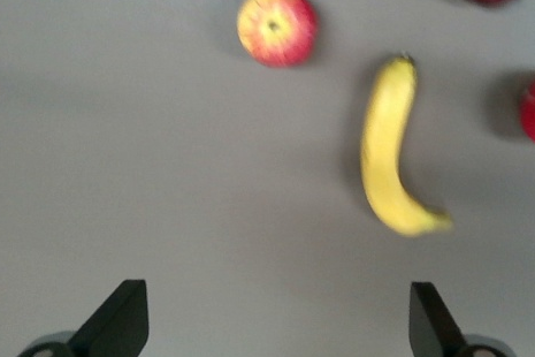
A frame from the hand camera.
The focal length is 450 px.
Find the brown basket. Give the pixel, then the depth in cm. I don't see the brown basket anywhere in the frame.
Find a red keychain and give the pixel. I don't see any red keychain in this image.
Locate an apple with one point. 276,27
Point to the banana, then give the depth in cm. 391,150, 43.7 cm
